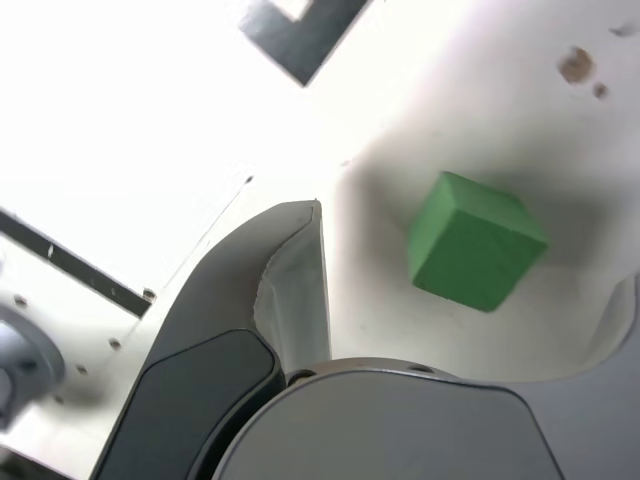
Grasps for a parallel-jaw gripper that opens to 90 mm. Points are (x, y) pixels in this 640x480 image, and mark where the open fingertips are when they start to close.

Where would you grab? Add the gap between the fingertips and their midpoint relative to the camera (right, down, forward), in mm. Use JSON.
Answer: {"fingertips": [[396, 272], [553, 180]], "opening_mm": 81, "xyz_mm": [70, -4, 181]}

